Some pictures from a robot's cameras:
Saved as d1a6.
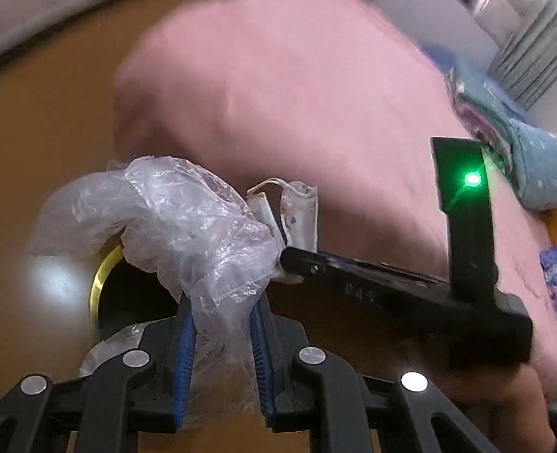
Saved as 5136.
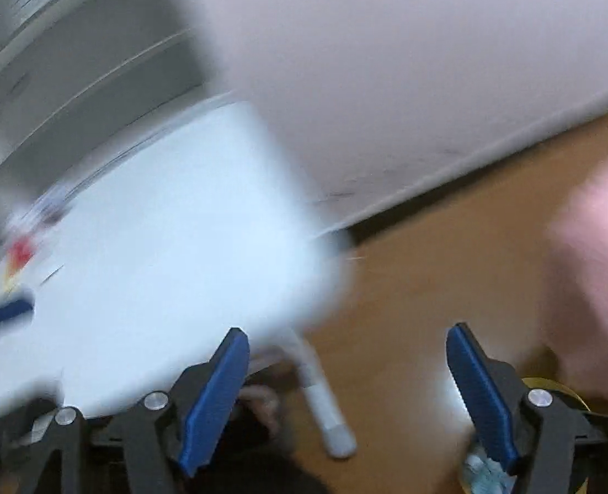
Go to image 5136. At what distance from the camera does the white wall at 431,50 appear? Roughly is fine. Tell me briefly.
71 centimeters, roughly.
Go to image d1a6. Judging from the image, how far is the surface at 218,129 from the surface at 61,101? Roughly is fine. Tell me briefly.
Around 62 centimeters, point to point.
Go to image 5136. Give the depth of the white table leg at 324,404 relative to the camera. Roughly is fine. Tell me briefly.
71 centimeters.
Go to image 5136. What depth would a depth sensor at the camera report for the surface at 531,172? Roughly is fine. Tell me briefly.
Maybe 99 centimeters.
